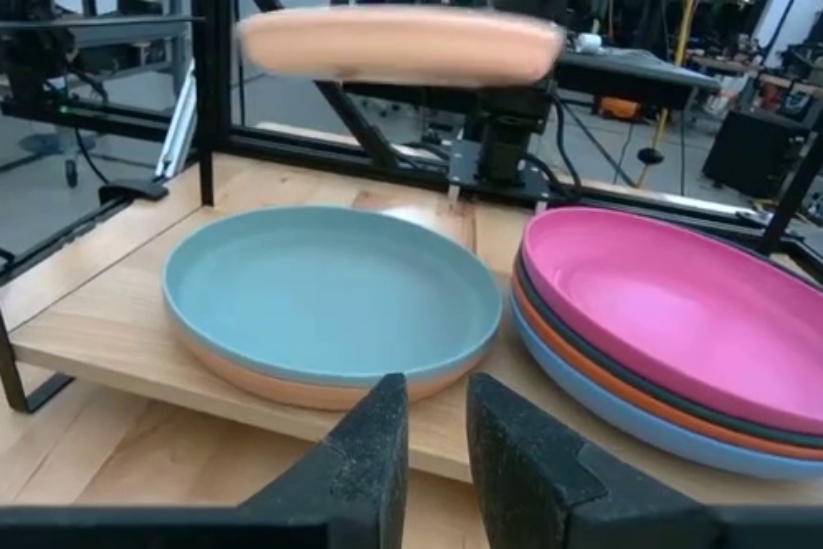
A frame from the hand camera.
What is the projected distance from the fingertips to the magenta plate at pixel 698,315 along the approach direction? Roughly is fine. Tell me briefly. The approach depth from the fingertips to the magenta plate at pixel 698,315 is about 21cm.
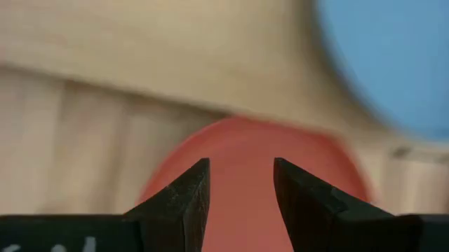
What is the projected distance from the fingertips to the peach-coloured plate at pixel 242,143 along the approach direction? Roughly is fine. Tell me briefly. The approach depth from the fingertips to the peach-coloured plate at pixel 242,143 is about 8cm.
